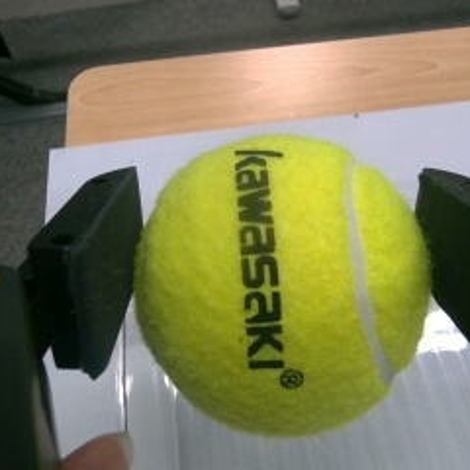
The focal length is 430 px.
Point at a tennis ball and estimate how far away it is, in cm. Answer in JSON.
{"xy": [282, 259], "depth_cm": 6.4}
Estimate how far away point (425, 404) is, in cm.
19.9
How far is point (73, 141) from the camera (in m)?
0.303
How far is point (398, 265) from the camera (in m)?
0.070
